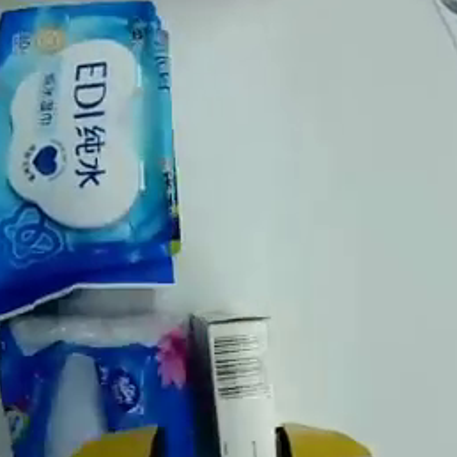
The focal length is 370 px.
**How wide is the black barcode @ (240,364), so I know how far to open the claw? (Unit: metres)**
0.021 metres.

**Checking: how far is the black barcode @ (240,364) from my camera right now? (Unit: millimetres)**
154 millimetres.

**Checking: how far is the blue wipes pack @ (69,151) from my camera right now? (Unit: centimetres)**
17.6 centimetres.

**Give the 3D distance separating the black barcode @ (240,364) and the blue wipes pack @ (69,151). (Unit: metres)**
0.133 metres.

